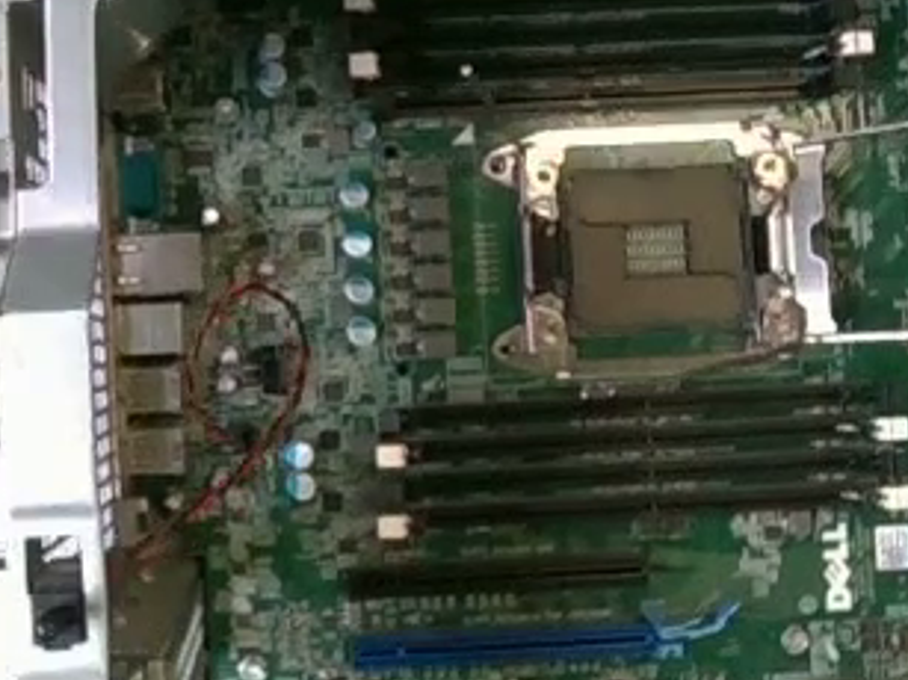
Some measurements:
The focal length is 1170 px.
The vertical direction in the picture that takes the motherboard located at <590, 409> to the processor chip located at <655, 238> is up.
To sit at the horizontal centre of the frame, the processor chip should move left.
